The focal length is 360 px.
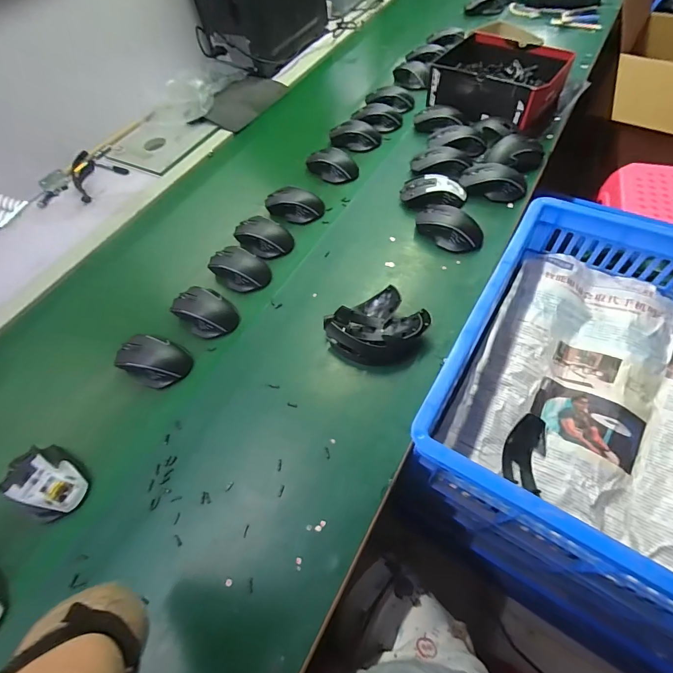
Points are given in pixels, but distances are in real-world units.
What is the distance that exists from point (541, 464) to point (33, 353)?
91.8 cm

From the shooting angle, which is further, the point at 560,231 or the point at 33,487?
the point at 560,231

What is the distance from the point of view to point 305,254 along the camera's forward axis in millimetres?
656

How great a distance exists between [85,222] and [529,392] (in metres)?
0.964

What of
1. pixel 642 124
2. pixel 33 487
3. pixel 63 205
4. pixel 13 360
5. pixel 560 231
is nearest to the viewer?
pixel 33 487

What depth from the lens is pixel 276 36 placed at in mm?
972

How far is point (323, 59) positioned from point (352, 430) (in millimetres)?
1082

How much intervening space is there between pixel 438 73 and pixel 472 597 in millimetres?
1177

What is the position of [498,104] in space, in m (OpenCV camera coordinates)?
(0.330, -0.473, 0.745)

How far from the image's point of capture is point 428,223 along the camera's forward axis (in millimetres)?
613

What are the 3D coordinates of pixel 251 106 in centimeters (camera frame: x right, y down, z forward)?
(-23.2, -62.9, 99.8)

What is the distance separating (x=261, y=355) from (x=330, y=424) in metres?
0.160

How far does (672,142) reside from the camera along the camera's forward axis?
3.931ft

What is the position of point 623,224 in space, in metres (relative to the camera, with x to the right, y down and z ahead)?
(0.426, -0.167, 0.542)

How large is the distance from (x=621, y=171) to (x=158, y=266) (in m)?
1.314

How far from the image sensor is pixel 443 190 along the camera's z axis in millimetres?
657

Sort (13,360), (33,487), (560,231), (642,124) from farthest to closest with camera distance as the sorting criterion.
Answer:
(642,124), (13,360), (560,231), (33,487)

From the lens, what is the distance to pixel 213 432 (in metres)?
0.490

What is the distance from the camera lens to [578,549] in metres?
0.414

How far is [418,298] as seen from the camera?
0.582 meters

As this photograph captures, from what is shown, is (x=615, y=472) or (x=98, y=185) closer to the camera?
(x=615, y=472)

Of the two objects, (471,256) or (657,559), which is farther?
(471,256)

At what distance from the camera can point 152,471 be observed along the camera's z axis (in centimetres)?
47.2
